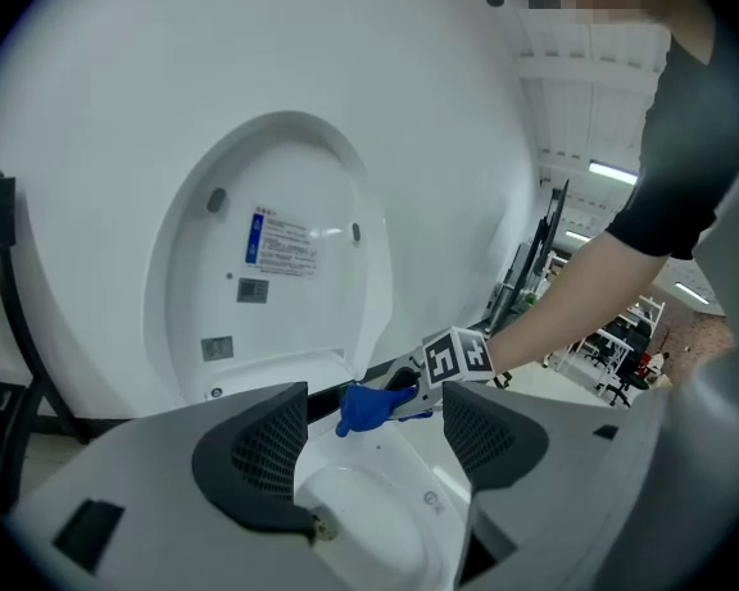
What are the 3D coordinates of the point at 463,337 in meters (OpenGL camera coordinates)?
(0.104, -0.048, -0.199)

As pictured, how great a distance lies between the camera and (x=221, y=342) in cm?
27.9

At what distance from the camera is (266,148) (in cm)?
24.4

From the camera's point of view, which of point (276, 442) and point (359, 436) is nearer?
point (276, 442)

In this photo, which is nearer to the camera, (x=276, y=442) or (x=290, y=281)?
(x=276, y=442)

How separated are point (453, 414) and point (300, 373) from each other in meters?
0.389

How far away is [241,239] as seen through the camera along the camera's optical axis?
0.891 feet

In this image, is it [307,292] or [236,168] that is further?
[307,292]

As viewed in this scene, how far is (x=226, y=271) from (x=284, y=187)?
16.7 centimetres

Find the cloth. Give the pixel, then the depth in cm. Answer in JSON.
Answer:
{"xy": [371, 407], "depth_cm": 30.0}

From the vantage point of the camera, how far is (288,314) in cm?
35.8

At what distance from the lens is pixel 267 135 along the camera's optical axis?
23.2cm

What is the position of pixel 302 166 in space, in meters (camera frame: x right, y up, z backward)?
(-0.122, 0.230, -0.297)

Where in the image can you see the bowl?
[361,522]

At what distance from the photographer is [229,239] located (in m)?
0.258

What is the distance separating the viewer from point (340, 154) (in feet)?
1.069

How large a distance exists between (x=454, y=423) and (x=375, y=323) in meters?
0.391

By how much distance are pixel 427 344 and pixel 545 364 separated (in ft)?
8.663

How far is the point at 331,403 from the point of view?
15.02 inches
